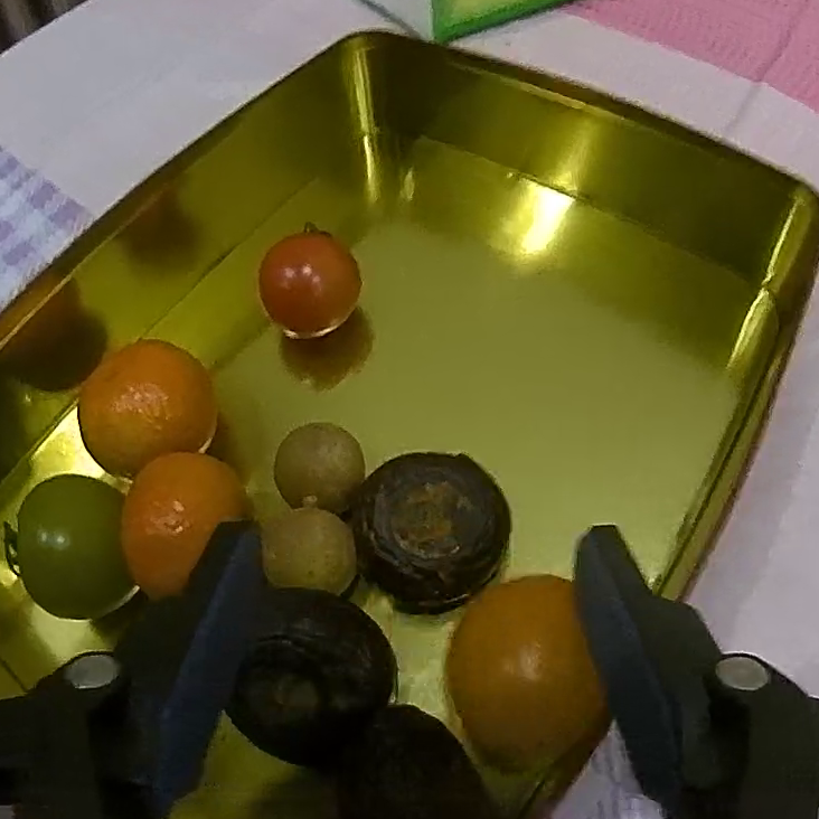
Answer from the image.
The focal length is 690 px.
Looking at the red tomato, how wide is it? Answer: 30 mm
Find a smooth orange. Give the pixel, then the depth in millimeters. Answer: (521, 664), 117 mm
